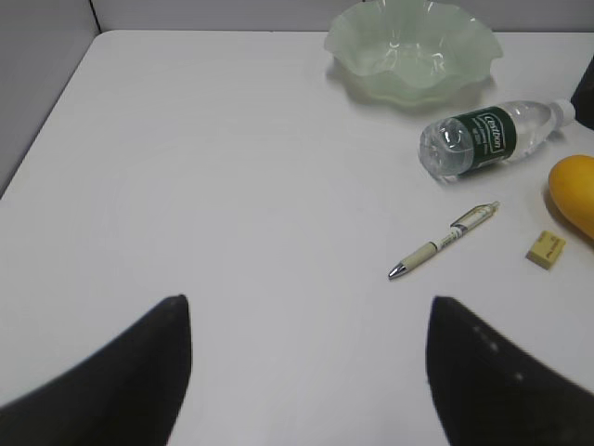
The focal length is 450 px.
**The pen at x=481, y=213 is how far from the camera? A rough figure will do.**
Maybe 0.45 m.

**how far forward along the gripper's pointing direction is the eraser relative to the finger tips
A rough figure will do.**
About 0.27 m.

**Left or right: which way must the jaws travel to line up with the bottle at x=462, y=143?**
Going by the photo, right.

**Which way, and how far, should the hand shift sideways to be centered on the pen? A rough figure will do.**
Best guess: 0.17 m to the right.

**Is the eraser right of the gripper or left of it?**
Right.

